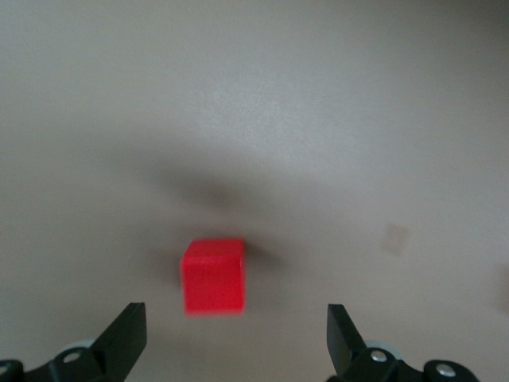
Query: What's the horizontal offset of the red block from the tool tip in this view?
A: 2.5 centimetres right
B: 2.5 centimetres left
Result: B
Query: From the tips of the fingers, how far forward along the approach axis is the red block?
A: 11.9 centimetres
B: 8.1 centimetres
C: 5.5 centimetres
Result: B
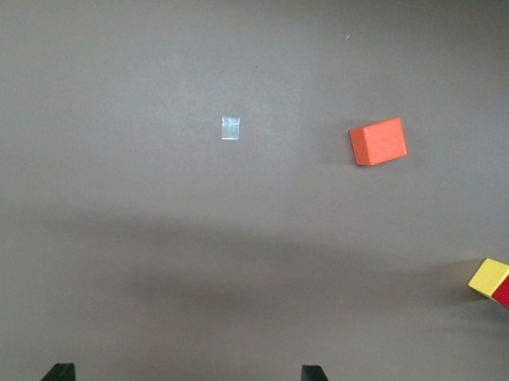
Query: What's the horizontal offset of the orange cube at 379,141 from the tool tip in this view?
A: 22.0 centimetres right
B: 22.0 centimetres left
Result: A
Query: From the tips of the fingers, how far forward along the approach axis is the orange cube at 379,141?
A: 7.0 centimetres
B: 33.5 centimetres
C: 15.3 centimetres
D: 3.2 centimetres
Result: B
